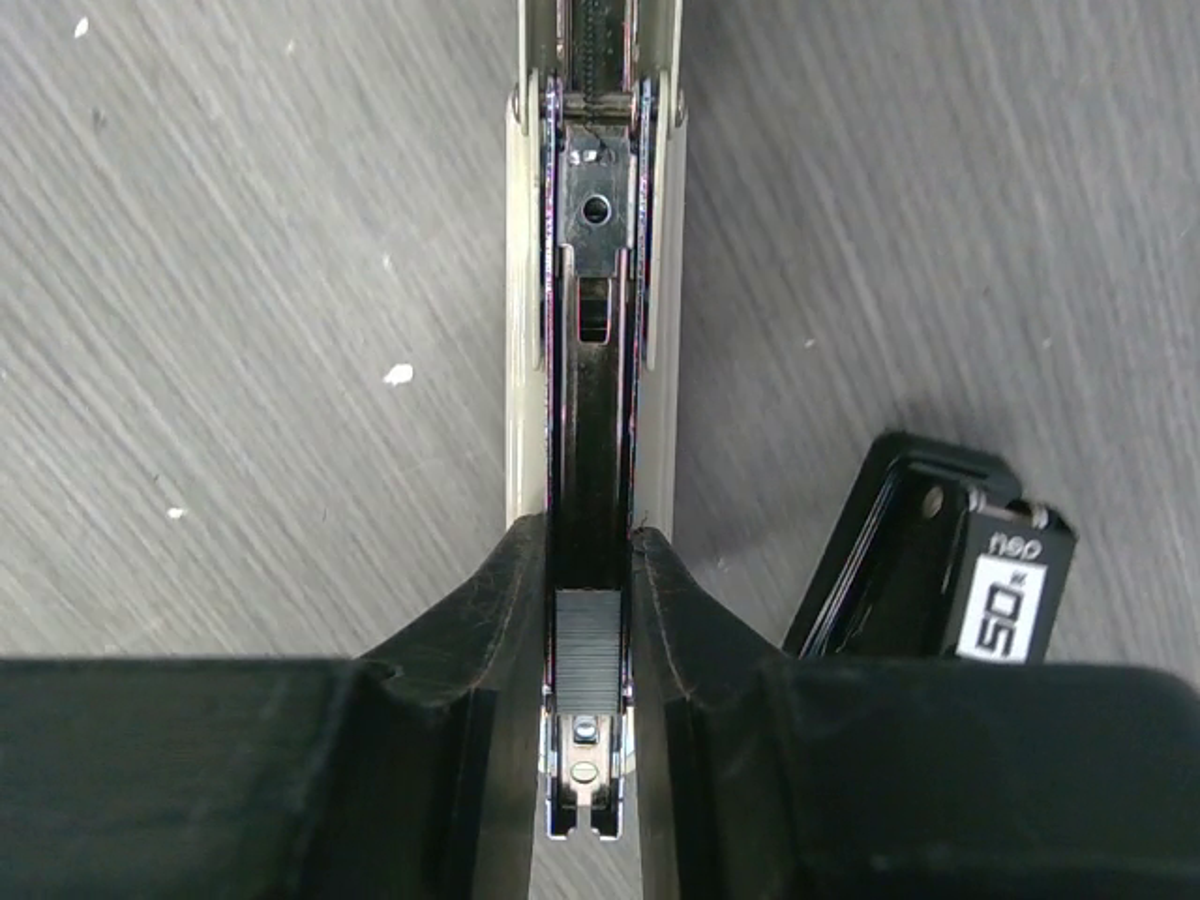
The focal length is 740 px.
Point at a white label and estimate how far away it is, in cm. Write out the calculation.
Location: (1005, 589)
Opposite edges: (968, 604), (1035, 617)
Size in the image = sqrt((1035 - 968)^2 + (617 - 604)^2) = 68 px
True size: about 1.3 cm
Depth = focal length * true size / size in the image = 740 * 1.3 / 68 = 14.1 cm
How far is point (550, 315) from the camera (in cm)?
11.8
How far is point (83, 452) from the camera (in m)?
0.157
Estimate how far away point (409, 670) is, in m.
0.075
